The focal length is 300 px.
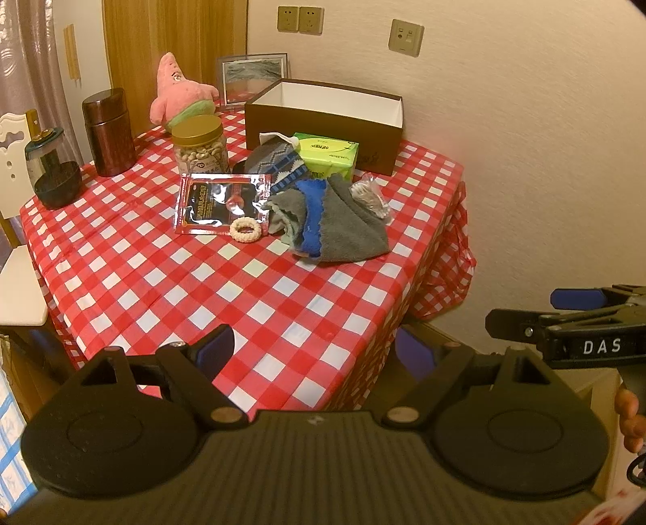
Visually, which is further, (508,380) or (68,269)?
(68,269)

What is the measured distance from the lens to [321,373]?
1.081 feet

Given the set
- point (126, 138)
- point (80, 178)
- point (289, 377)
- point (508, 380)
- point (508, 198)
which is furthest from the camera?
point (508, 198)

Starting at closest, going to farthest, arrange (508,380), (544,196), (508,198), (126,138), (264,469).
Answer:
(264,469) → (508,380) → (126,138) → (544,196) → (508,198)

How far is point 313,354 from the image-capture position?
347 millimetres

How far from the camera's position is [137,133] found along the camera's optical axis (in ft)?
2.345

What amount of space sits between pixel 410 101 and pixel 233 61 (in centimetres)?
53.1

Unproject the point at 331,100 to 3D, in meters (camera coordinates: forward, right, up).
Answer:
(0.762, 0.044, 0.432)

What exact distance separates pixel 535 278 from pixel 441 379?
0.937 metres

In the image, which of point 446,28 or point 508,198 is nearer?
point 446,28

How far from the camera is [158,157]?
25.07 inches

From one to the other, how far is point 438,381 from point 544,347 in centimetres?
9.7

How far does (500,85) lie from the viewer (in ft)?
1.748

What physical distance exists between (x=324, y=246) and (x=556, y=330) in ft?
1.087

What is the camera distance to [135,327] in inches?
13.48

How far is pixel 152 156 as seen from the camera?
641 millimetres

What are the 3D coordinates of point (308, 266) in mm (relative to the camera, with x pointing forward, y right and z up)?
(445, -10, -15)

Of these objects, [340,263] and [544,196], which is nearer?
[340,263]

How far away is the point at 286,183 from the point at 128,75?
58.4cm

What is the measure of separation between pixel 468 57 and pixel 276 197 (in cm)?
58.6

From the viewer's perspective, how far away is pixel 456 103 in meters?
0.633

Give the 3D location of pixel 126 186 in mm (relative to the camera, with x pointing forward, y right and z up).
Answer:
(555, -412, 152)

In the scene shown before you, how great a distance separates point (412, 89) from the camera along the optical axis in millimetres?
682
